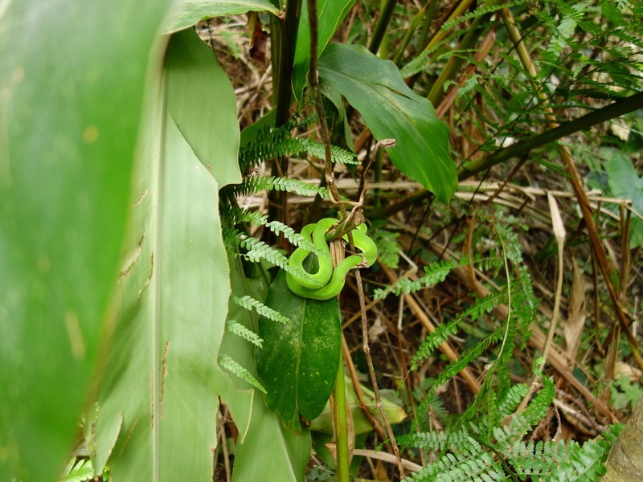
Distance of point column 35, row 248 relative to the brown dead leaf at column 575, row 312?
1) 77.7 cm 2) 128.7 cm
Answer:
1
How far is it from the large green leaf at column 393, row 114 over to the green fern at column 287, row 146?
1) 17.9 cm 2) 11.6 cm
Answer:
2
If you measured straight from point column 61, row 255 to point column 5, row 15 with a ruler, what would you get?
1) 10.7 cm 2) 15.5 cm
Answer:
2
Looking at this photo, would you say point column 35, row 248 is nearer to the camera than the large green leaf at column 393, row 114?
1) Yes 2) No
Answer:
1
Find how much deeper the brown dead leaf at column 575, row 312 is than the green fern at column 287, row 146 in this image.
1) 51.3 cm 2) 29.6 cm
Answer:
2
